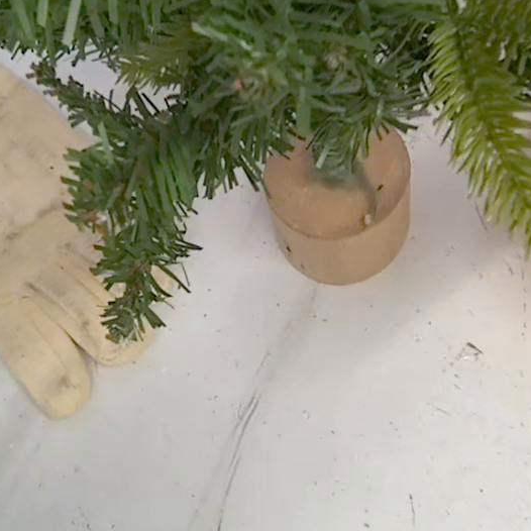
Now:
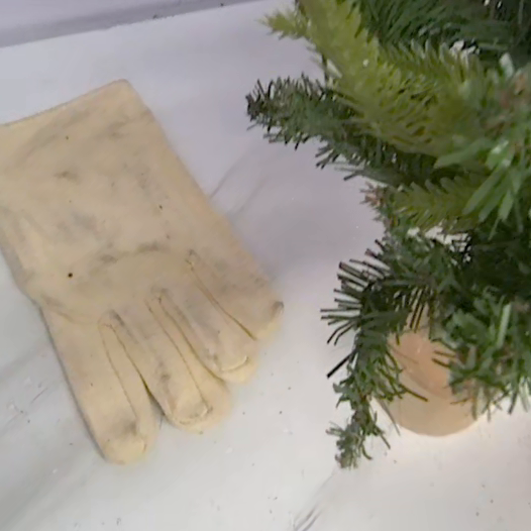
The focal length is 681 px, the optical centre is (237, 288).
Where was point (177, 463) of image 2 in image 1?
[118, 399]
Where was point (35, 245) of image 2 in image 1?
out of view
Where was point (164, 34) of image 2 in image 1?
hidden
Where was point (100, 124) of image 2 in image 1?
out of view
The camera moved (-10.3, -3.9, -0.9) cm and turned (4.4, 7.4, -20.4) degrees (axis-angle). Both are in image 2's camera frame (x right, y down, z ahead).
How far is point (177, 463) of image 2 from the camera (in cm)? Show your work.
In image 1: (118, 399)
Lens distortion: small, but non-square pixels can throw off triangulation
Depth by eye ≈ 37.6 cm
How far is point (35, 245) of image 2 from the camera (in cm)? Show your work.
In image 1: out of view, so can't triangulate
Depth by eye ≈ 42.7 cm
